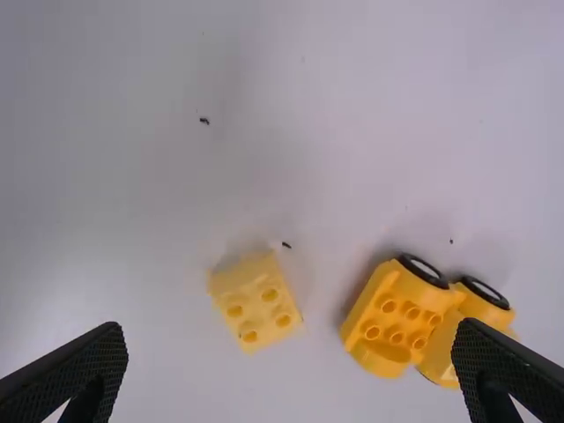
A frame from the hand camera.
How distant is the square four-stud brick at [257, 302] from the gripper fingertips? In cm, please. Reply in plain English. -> Straight-line range from the fingertips to the square four-stud brick at [257, 302]: 5.5 centimeters.
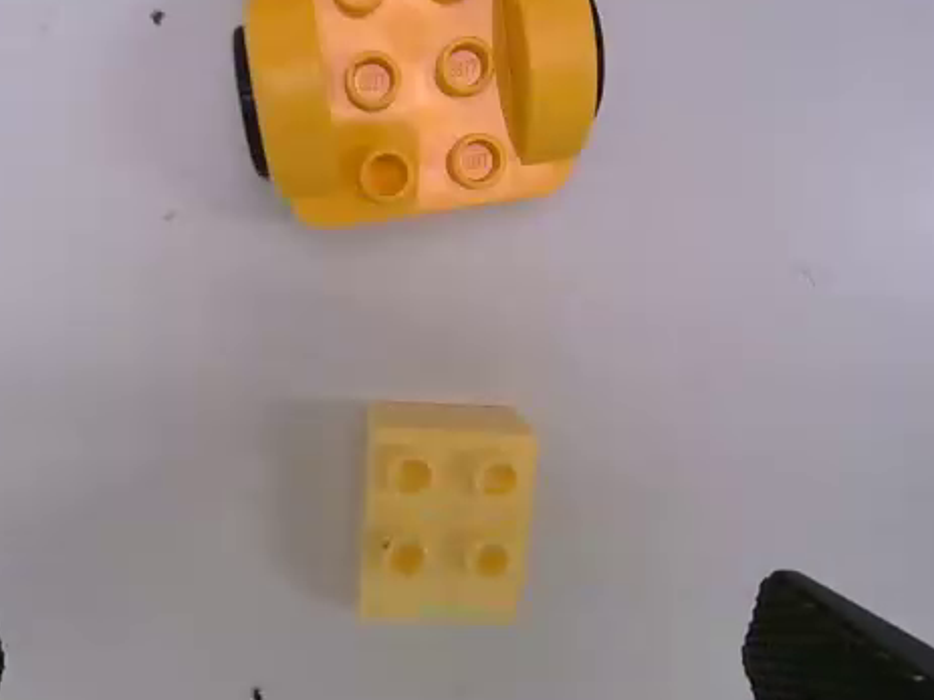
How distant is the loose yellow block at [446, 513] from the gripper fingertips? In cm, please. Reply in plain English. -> Straight-line range from the fingertips to the loose yellow block at [446, 513]: 5.5 centimeters.
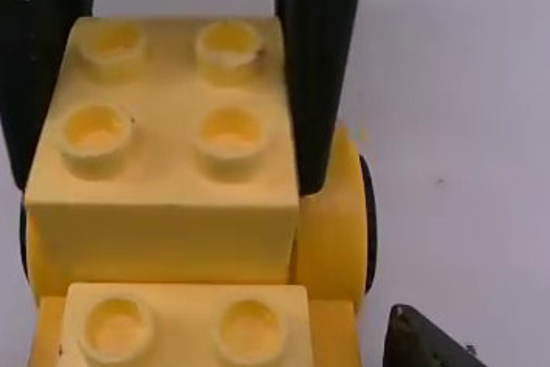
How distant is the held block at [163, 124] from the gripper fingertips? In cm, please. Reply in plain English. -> Straight-line range from the fingertips to the held block at [163, 124]: 3.9 centimeters.
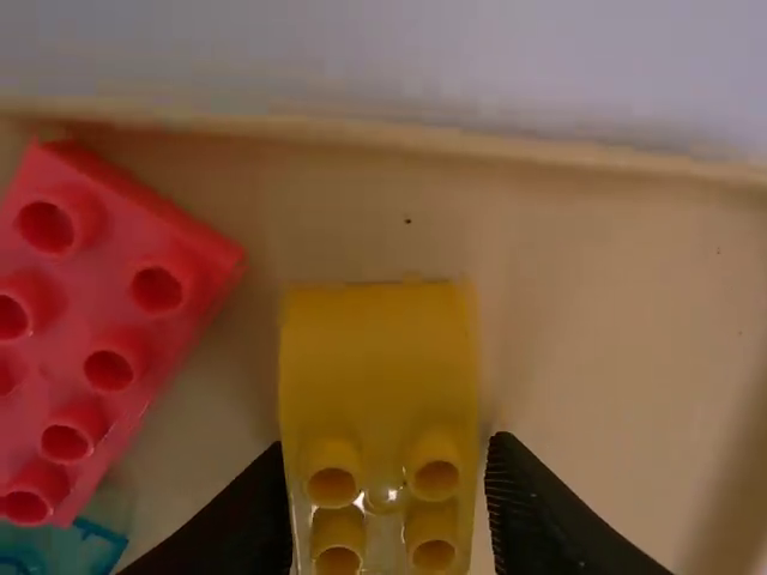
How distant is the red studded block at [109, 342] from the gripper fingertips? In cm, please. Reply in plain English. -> Straight-line range from the fingertips to the red studded block at [109, 342]: 5.7 centimeters.
